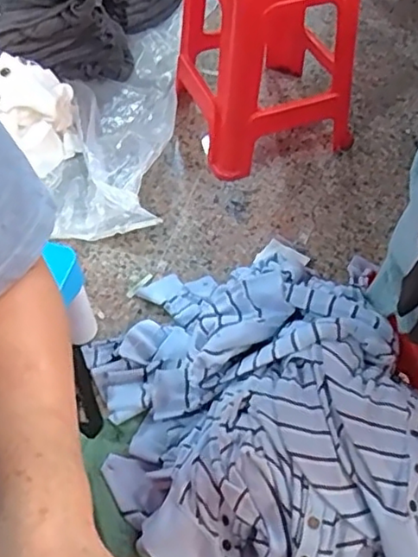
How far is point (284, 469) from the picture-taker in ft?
2.79

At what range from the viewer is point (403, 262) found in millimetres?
934

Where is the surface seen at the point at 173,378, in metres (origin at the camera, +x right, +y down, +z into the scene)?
(-0.060, 0.165, 1.060)

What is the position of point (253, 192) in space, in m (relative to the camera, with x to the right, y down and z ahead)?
(0.099, -0.193, 1.354)

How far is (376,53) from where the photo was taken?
1604 mm

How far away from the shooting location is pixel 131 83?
5.096ft

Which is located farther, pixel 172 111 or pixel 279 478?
pixel 172 111

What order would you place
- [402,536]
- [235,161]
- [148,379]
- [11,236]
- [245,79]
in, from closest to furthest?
[11,236]
[402,536]
[148,379]
[245,79]
[235,161]

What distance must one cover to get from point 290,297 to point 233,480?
287 mm

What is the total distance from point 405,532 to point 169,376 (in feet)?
1.39

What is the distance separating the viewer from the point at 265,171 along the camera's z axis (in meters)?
1.39

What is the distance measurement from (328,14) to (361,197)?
60.8cm

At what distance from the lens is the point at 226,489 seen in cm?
87.6

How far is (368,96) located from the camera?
1533 millimetres

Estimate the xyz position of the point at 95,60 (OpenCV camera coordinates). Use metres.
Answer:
(-0.289, -0.554, 1.501)

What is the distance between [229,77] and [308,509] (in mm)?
803

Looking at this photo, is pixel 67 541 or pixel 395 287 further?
pixel 395 287

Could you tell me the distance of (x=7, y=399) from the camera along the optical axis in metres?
0.30

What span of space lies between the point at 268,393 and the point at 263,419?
0.04 metres

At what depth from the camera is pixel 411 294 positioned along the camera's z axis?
806mm

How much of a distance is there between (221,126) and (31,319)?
1031 mm

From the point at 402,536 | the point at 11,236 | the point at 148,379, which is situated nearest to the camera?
the point at 11,236

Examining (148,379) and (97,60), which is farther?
(97,60)
